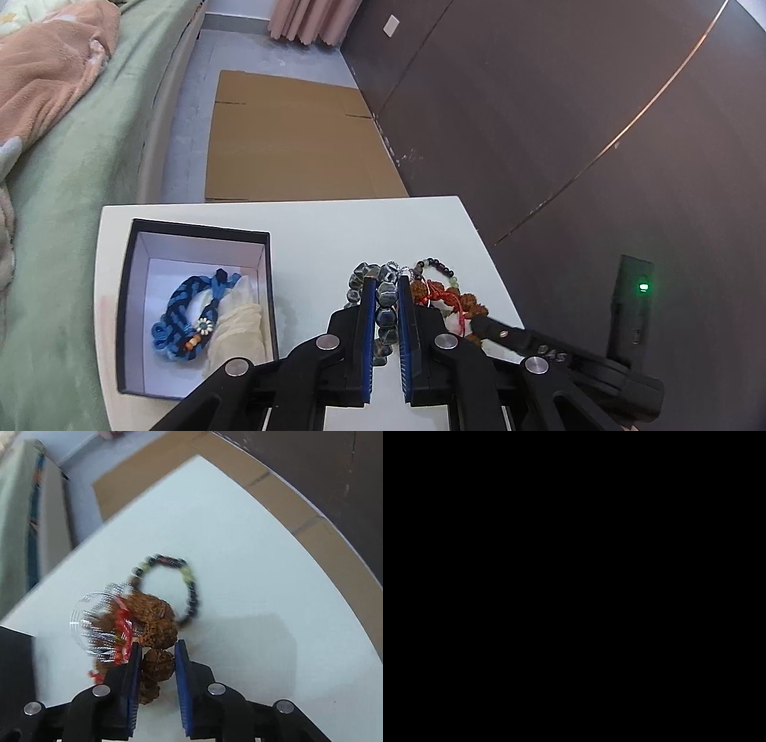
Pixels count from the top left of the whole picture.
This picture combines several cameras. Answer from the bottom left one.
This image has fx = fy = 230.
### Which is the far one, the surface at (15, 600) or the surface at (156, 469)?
surface at (156, 469)

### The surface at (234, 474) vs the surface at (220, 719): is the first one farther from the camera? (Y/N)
Y

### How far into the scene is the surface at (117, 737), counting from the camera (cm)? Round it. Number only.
6

